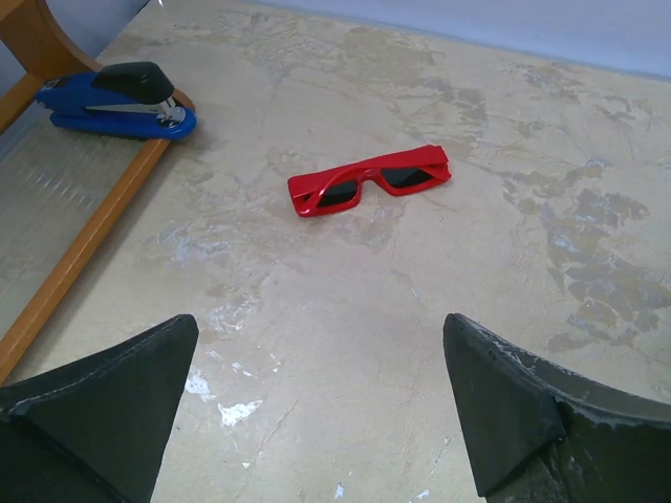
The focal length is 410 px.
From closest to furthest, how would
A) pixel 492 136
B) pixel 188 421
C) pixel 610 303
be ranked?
pixel 188 421, pixel 610 303, pixel 492 136

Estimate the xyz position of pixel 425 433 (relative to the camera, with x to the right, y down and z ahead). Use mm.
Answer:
(58, 122, 278)

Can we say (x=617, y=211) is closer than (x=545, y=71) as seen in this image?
Yes

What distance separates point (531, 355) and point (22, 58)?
0.50m

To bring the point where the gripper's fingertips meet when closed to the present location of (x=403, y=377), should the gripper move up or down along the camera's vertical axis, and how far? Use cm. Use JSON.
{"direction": "down", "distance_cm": 6.4}

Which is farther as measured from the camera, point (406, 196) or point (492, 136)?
point (492, 136)

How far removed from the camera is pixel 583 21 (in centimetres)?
43.9

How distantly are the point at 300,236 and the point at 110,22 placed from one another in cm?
42.0

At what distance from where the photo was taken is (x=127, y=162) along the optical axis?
39.3 centimetres

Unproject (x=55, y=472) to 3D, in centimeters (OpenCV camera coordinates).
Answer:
(-5.2, 3.9, 7.3)

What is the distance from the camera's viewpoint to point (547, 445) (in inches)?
2.98

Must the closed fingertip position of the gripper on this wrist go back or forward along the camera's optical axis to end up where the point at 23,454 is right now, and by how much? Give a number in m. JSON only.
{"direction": "back", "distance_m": 0.082}

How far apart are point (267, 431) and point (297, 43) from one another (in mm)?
422

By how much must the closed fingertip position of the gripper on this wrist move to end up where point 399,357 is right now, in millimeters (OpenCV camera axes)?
(52, 51, 155)

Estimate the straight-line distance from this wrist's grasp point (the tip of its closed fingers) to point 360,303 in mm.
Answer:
177

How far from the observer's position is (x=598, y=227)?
35.2cm

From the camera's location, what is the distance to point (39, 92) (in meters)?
0.38

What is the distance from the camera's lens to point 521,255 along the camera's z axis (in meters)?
0.34

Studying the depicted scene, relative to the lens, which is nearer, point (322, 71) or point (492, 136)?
point (492, 136)

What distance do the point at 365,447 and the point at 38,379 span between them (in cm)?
23.1

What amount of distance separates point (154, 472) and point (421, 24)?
538 mm

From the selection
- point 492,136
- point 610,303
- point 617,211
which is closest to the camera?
point 610,303

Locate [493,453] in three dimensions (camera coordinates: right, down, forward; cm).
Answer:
(3.8, 5.0, 10.1)

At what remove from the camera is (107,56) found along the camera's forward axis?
1.566 feet

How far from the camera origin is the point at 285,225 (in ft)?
1.18

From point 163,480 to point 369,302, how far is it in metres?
0.19

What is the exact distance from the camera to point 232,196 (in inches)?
14.77
